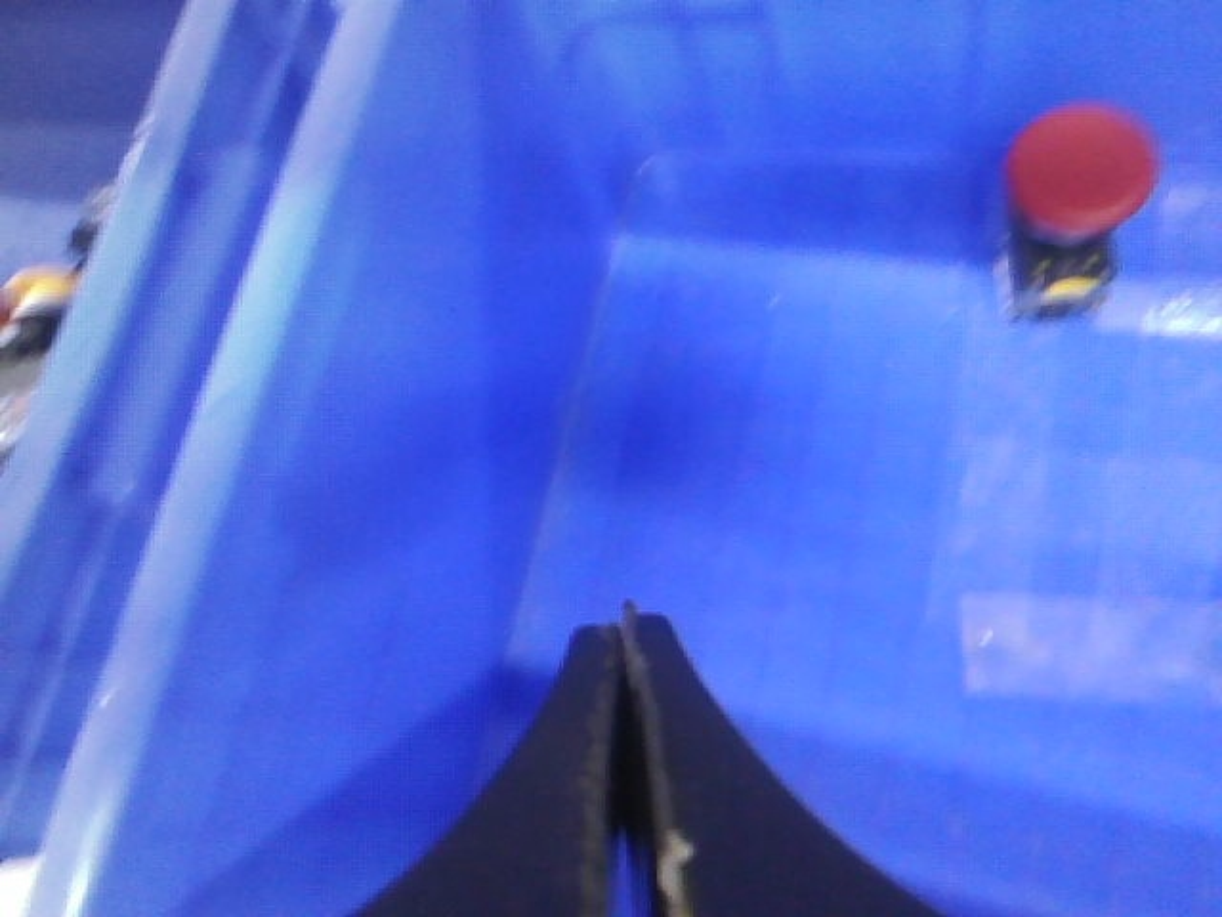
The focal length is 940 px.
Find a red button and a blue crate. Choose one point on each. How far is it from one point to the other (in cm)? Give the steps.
Red button: at (1083, 161), depth ≈ 26.2 cm
Blue crate: at (617, 314), depth ≈ 37.7 cm
Difference across the image ≈ 13.0 cm
Depth difference = 37.7 − 26.2 = 11.5 cm
Distance = √(difference across the image² + depth difference²) = √(13.0² + 11.5²) = 17.4 cm
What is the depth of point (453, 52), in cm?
26.4
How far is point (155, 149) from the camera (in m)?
0.25
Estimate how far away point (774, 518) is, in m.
0.33
